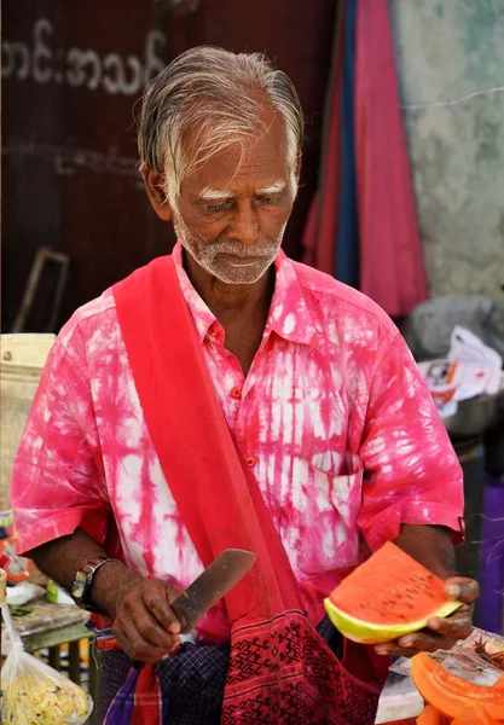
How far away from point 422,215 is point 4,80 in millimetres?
2359

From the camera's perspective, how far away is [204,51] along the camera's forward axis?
2.15 metres

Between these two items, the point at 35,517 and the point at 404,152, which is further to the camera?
the point at 404,152

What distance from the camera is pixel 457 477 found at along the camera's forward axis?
2166mm

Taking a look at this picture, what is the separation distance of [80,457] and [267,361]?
43 centimetres

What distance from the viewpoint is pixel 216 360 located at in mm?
2221

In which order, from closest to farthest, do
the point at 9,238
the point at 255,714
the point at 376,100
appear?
1. the point at 255,714
2. the point at 376,100
3. the point at 9,238

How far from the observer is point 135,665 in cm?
213

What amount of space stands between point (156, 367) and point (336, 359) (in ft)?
1.20

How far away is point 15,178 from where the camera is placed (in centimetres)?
550

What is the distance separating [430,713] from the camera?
6.47 ft

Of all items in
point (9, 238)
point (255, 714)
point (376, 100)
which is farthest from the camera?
point (9, 238)

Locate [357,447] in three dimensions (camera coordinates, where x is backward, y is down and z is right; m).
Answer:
(-2.21, 0.17, 0.22)

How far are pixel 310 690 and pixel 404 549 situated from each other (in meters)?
0.33

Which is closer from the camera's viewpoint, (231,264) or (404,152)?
(231,264)

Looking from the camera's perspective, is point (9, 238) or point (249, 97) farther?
point (9, 238)

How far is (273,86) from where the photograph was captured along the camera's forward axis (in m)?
2.16

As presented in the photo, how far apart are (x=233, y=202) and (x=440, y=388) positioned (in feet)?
6.20

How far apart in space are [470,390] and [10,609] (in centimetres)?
173

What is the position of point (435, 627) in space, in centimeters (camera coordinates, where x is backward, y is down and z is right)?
(-183, 45, 31)

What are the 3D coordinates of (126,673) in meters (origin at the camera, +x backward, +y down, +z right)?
(-2.23, 0.64, -0.26)

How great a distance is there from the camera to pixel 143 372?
2.19 meters

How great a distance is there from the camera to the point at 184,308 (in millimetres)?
2236
